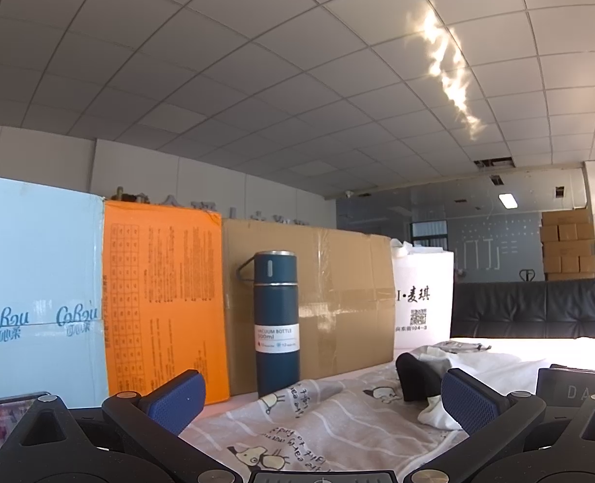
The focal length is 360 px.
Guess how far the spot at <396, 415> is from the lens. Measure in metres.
approximately 0.38 m
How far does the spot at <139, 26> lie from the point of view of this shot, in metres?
approximately 2.01 m
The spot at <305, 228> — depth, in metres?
approximately 0.65 m
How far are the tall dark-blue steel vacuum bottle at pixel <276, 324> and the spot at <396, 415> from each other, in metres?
approximately 0.21 m
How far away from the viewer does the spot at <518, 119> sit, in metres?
approximately 3.23 m
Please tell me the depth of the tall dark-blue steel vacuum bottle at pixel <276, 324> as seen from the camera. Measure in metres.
approximately 0.50 m
